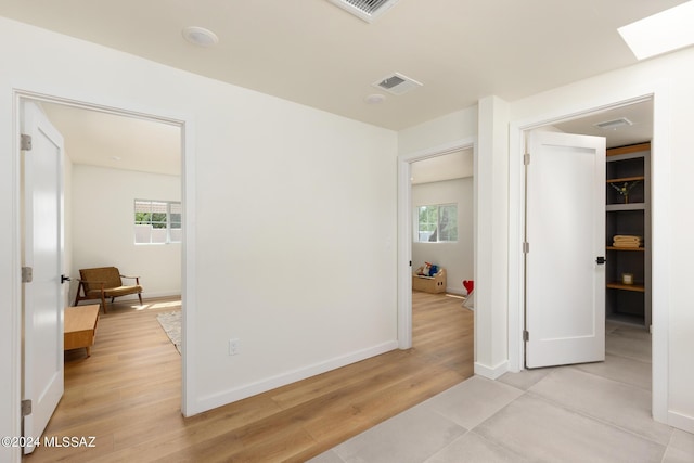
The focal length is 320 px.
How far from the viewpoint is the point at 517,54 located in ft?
6.99

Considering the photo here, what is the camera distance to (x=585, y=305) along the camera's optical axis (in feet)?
10.3

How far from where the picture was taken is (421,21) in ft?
5.82

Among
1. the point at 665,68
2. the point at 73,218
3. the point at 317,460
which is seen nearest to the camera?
the point at 317,460

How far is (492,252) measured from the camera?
9.22 ft

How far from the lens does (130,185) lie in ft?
20.4

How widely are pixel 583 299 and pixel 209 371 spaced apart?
3.44 meters

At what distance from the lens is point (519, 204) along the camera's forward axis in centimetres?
296

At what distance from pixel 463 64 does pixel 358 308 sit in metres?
2.37

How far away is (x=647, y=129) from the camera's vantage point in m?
3.77

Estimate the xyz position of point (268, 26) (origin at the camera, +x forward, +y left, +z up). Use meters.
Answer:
(1.81, 0.44, 1.16)

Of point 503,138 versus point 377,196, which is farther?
point 377,196

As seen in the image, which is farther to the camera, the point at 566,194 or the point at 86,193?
the point at 86,193

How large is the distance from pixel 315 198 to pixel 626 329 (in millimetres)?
4444

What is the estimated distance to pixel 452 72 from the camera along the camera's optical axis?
2.35 metres

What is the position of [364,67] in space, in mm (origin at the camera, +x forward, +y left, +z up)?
(2268, -126, 1154)

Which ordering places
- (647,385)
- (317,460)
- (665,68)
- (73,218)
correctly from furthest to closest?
(73,218) → (647,385) → (665,68) → (317,460)

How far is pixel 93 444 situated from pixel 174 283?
202 inches

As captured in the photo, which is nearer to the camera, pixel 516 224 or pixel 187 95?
pixel 187 95

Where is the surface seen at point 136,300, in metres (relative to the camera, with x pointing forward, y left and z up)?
(6.18, 4.05, -1.33)

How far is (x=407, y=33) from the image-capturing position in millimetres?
1877

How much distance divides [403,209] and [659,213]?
6.92ft

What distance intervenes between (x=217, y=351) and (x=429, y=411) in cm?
163
